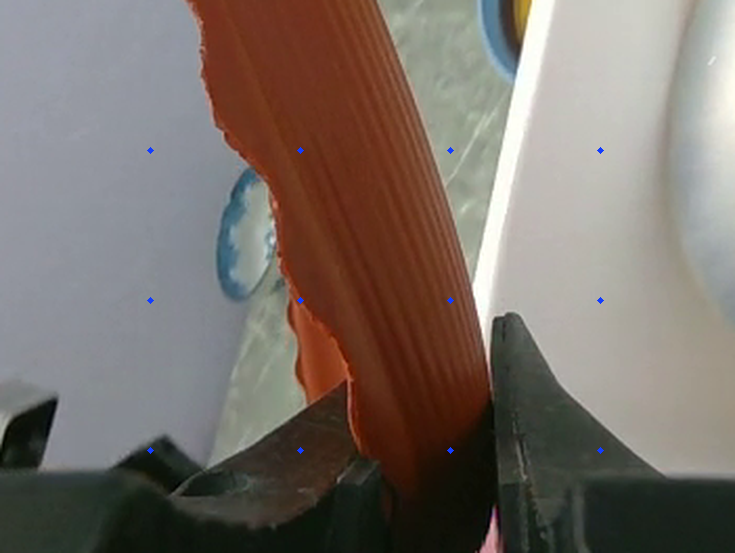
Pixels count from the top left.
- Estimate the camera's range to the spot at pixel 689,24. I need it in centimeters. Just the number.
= 28.0
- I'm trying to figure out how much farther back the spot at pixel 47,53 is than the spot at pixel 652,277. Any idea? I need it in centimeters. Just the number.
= 41.6
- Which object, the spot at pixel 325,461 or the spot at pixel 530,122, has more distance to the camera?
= spot at pixel 530,122
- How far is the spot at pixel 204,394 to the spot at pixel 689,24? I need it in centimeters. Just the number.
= 65.2
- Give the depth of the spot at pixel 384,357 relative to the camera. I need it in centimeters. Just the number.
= 9.2
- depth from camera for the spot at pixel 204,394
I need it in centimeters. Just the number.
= 83.7
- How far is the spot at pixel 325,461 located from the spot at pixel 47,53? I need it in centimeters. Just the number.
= 70.8
